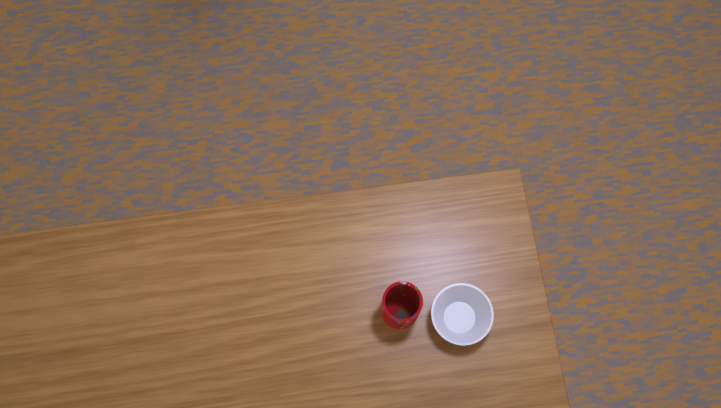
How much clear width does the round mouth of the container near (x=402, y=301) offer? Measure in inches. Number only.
1.9
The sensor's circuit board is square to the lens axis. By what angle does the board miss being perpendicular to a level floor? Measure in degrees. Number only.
73
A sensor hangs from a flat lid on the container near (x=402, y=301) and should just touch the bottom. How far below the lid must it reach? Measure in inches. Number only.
2.6
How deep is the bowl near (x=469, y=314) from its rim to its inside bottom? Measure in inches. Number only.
1.3
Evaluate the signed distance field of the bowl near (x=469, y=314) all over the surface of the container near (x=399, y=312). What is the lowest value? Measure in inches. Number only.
0.6
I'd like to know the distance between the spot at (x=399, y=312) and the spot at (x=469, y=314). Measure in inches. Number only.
4.2
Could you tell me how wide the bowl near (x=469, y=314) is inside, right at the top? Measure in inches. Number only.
3.3
